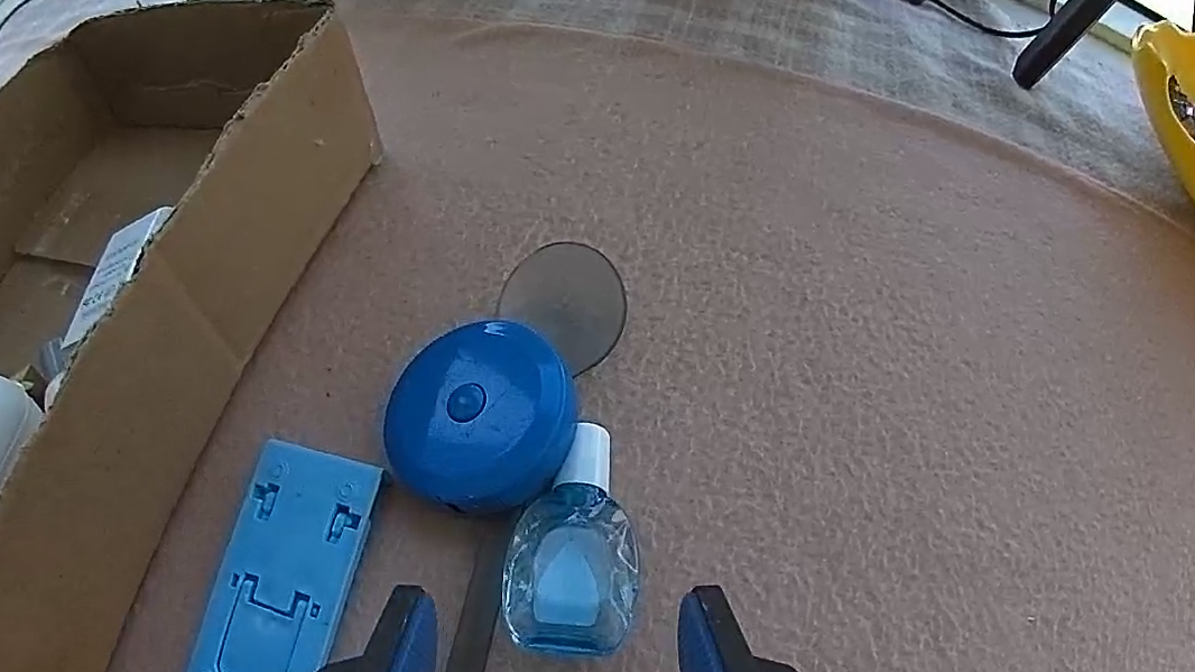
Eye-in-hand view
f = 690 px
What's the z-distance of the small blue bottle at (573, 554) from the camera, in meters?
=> 0.152 m.
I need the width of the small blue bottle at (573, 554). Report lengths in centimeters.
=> Best guess: 2.8 cm.
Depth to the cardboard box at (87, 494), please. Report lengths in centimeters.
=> 13.6 cm, roughly.
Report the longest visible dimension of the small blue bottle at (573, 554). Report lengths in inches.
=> Looks like 1.9 in.
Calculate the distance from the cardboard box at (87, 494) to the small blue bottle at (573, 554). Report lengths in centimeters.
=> approx 11.6 cm
